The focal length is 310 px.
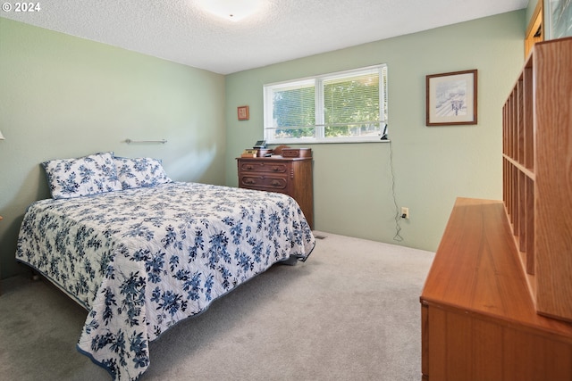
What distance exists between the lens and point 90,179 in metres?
2.90

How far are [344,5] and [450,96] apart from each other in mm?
1329

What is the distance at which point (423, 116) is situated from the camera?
3.14 meters

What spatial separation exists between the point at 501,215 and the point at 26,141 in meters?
3.75

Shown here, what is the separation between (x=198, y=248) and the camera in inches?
71.4

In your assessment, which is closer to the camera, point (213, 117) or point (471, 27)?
point (471, 27)

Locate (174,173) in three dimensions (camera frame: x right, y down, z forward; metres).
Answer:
(-1.47, -0.22, 4.10)

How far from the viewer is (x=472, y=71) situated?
9.32 feet

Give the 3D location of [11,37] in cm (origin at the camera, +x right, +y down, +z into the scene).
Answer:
(-237, -132, 267)

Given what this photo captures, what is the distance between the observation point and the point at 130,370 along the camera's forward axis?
1383mm

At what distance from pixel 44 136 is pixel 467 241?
3496mm

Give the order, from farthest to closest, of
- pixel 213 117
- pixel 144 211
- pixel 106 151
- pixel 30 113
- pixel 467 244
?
pixel 213 117, pixel 106 151, pixel 30 113, pixel 144 211, pixel 467 244

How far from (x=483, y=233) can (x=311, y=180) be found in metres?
2.62

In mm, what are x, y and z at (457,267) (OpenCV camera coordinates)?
(568, 255, 1028)

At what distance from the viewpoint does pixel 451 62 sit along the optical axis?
2947 mm

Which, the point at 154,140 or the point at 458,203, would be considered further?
the point at 154,140

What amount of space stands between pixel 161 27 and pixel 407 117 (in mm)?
2562

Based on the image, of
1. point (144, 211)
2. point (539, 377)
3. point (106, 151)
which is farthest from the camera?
point (106, 151)

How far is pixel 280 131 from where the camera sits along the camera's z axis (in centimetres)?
432

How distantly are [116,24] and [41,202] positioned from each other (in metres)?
1.69

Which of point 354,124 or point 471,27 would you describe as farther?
point 354,124

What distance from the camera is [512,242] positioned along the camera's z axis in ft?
4.12

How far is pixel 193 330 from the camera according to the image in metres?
1.88
